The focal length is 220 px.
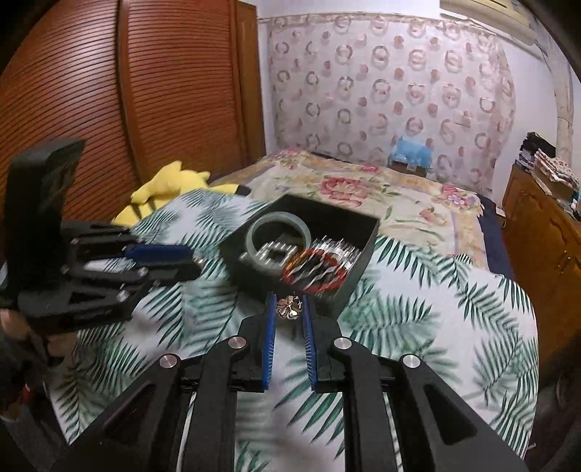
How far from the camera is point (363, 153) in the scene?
1885 mm

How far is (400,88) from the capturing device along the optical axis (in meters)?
1.353

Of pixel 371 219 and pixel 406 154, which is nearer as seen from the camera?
pixel 371 219

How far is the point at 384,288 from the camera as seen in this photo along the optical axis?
0.230 m

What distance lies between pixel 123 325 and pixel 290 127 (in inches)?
90.54

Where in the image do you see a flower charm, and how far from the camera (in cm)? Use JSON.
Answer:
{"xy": [289, 307], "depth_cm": 12.4}

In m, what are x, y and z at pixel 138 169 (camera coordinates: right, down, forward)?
(-0.674, -0.336, 0.788)

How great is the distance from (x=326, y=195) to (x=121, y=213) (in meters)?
0.856

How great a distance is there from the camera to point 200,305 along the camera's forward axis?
23.0 centimetres

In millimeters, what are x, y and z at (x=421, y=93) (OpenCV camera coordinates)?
(1086, -1245, 1282)

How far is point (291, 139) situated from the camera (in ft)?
7.098

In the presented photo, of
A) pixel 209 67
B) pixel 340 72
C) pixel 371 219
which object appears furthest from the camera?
pixel 340 72

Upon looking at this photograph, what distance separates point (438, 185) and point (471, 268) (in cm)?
112.0

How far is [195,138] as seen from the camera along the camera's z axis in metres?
1.007

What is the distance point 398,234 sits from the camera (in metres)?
0.758

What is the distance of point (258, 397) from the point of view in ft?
0.499

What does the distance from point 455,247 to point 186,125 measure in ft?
4.342

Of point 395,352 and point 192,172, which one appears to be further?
point 192,172
